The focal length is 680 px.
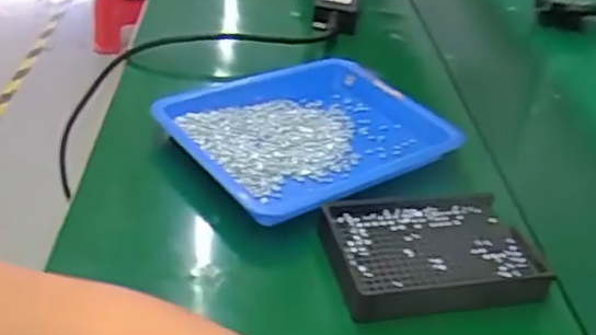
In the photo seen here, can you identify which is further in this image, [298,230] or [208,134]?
[208,134]

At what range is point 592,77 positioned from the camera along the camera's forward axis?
40.61 inches

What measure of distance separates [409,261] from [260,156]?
6.06 inches

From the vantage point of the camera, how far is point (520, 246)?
1.587 feet

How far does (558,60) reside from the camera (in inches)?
39.48

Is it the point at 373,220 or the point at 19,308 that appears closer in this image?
the point at 19,308

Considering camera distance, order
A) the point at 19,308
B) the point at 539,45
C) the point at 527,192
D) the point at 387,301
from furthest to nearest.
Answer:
the point at 527,192, the point at 539,45, the point at 387,301, the point at 19,308

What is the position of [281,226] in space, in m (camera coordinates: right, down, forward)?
(-0.012, 0.042, 0.489)

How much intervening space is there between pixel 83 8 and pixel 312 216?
7.413 ft

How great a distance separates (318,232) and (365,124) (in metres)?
0.171

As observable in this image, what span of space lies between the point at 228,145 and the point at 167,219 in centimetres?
8.2

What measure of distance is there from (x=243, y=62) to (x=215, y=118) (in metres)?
0.202

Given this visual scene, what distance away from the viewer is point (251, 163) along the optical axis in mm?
527

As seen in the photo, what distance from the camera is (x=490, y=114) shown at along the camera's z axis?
1.177 meters

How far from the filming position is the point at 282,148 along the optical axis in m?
0.563

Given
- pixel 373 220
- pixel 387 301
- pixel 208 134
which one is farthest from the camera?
pixel 208 134

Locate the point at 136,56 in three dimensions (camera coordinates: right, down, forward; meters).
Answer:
(-0.167, -0.115, 0.698)

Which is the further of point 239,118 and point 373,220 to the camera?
point 239,118

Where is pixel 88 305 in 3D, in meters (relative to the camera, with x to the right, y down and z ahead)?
(-0.071, 0.047, 0.233)

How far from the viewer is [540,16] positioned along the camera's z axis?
3.087 feet

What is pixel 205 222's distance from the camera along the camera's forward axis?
513 mm

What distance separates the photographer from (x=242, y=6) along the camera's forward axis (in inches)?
42.57

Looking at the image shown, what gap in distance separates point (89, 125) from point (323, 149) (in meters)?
0.326
